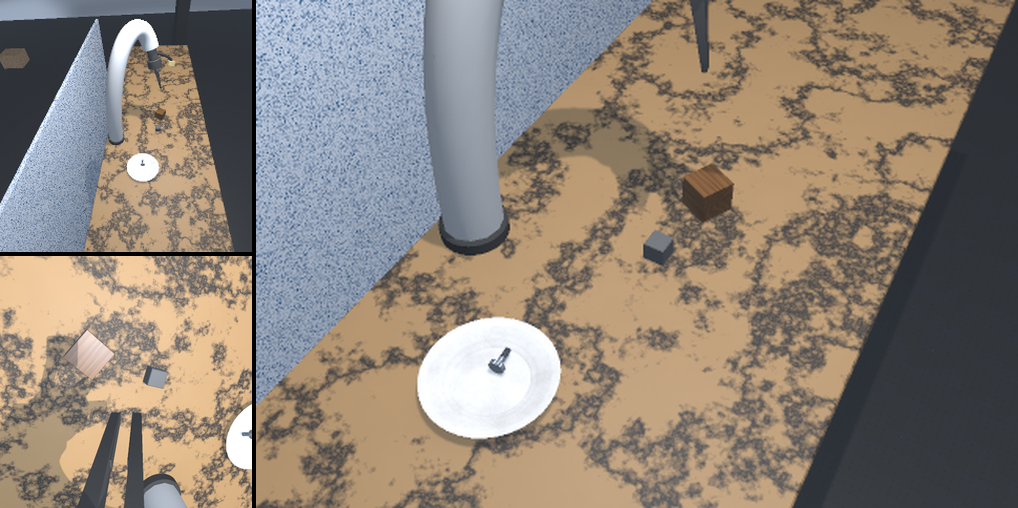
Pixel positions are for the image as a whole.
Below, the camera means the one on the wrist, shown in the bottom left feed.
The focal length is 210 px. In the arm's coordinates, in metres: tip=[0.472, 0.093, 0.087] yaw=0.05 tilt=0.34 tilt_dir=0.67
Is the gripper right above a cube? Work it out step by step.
Cube: at (88, 354)
Where the gripper would land: (100, 363)
Gap right in the picture: about -0.014 m
Gap up in the picture: about 0.012 m
Picture right, in the arm's axes = (cos(yaw), sin(yaw)) = (cos(0.05), sin(0.05)) = (0.999, 0.050)
Picture up, in the arm's axes = (-sin(yaw), cos(yaw)) = (-0.050, 0.999)
Move = gap right * picture right + gap up * picture up = -0.014 * (0.999, 0.050) + 0.012 * (-0.050, 0.999) = (-0.015, 0.011) m
Target = tip + move = (0.472, 0.093) + (-0.015, 0.011) = (0.457, 0.104) m
Length of the move = sqrt((-0.015)^2 + 0.011^2) = 0.019 m
Lined up (within 0.02 m)? 0.019 < 0.02, so yes
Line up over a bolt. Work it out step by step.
Bolt: at (251, 434)
Where the gripper would land: (100, 363)
Gap right in the picture: about 0.297 m
Gap up in the picture: about -0.161 m
Picture right, in the arm's axes = (cos(yaw), sin(yaw)) = (cos(0.05), sin(0.05)) = (0.999, 0.050)
Picture up, in the arm's axes = (-sin(yaw), cos(yaw)) = (-0.050, 0.999)
Move = gap right * picture right + gap up * picture up = 0.297 * (0.999, 0.050) + (-0.161) * (-0.050, 0.999) = (0.305, -0.146) m
Target = tip + move = (0.472, 0.093) + (0.305, -0.146) = (0.777, -0.053) m
Length of the move = sqrt(0.305^2 + (-0.146)^2) = 0.338 m
Lined up before moving (within 0.02 m)? 0.338 >= 0.02, so no
